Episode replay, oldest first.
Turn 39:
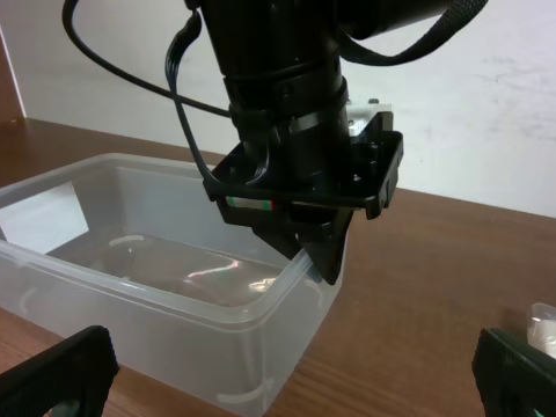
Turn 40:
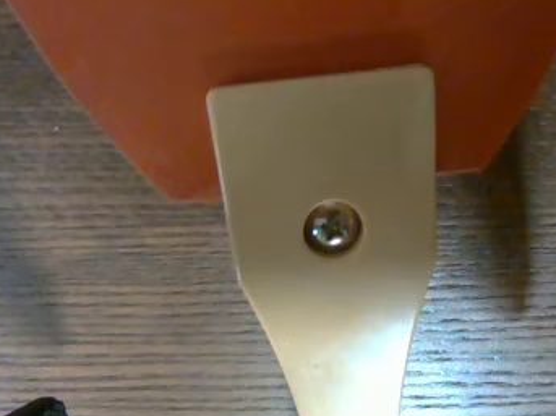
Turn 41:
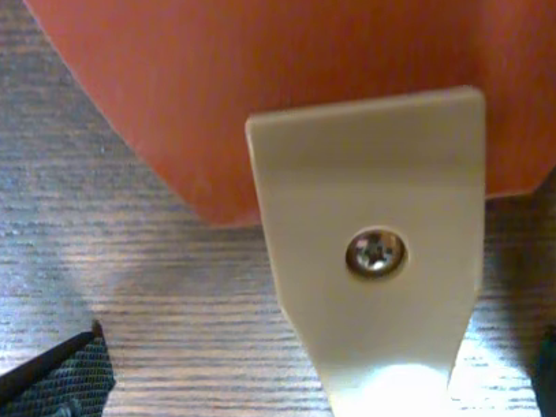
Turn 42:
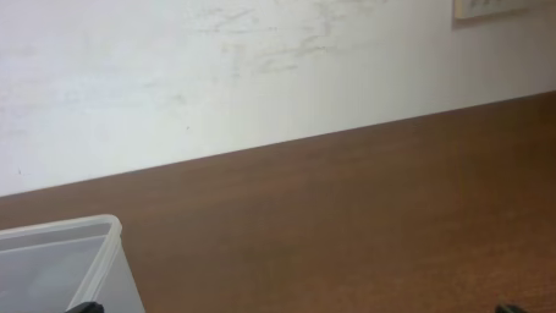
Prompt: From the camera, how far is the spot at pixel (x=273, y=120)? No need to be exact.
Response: 0.62 metres

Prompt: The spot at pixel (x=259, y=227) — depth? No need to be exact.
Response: 0.43 metres

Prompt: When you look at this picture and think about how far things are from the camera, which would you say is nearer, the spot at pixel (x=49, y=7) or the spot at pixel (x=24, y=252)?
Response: the spot at pixel (x=24, y=252)

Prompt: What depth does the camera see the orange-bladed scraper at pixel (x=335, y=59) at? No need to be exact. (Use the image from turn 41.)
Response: 0.06 metres

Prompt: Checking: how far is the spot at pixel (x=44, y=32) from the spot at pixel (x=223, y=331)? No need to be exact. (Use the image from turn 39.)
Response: 0.94 metres

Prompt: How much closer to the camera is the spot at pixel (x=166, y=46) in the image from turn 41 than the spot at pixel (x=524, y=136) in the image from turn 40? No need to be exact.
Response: 0.03 metres

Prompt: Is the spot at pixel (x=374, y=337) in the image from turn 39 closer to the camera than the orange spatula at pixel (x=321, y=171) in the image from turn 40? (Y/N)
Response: N

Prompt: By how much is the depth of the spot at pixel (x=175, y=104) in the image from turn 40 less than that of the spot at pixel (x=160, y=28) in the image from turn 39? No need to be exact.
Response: 0.63 metres

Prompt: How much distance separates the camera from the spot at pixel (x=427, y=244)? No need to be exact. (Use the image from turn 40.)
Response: 0.09 metres

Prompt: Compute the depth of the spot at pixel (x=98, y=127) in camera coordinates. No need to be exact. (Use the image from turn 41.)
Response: 0.08 metres

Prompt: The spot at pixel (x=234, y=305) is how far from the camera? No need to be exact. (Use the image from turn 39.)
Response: 0.36 metres

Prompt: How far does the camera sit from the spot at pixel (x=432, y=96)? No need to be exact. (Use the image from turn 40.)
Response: 0.08 metres

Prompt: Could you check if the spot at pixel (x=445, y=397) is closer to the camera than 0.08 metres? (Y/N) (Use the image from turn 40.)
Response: N

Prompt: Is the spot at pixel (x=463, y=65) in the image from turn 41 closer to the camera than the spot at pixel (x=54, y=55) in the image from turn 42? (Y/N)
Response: Y

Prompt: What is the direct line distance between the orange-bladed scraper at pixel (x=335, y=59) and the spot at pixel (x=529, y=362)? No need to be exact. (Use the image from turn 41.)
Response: 0.08 metres

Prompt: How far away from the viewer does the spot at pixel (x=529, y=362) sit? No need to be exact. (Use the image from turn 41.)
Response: 0.09 metres

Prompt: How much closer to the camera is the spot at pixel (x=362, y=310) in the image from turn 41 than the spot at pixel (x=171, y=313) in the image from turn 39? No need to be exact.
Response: 0.13 metres

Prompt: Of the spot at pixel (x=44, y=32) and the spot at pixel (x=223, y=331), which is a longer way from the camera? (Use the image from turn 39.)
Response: the spot at pixel (x=44, y=32)

